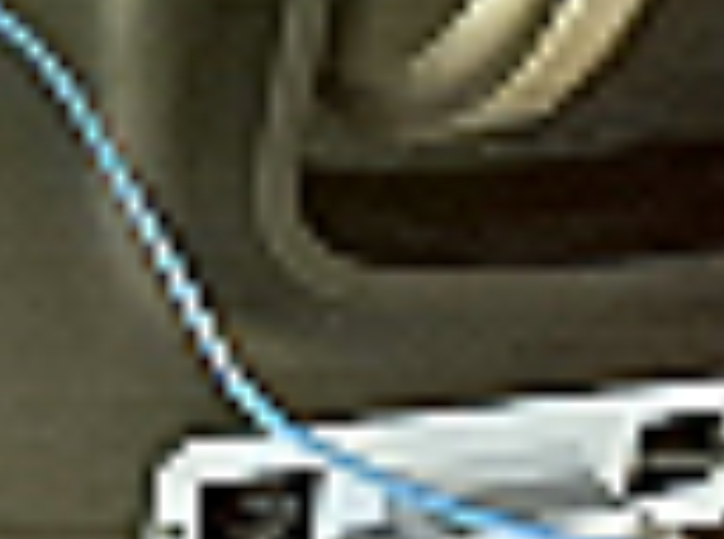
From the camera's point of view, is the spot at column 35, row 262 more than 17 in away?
No.
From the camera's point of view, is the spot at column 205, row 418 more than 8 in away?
Yes.
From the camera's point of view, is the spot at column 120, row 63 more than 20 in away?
No.
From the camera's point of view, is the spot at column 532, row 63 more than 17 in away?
No.
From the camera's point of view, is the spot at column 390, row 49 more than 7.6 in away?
Yes.
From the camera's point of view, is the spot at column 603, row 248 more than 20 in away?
No.
